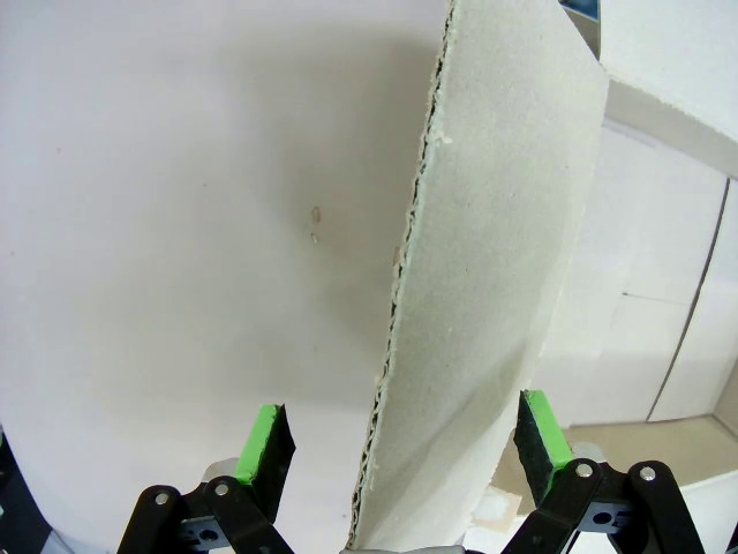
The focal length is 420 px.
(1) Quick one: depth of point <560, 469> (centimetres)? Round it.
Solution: 9 cm
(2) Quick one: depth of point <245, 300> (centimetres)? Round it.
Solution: 27 cm
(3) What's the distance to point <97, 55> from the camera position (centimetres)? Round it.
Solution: 20 cm
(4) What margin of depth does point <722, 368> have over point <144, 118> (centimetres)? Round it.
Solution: 10 cm
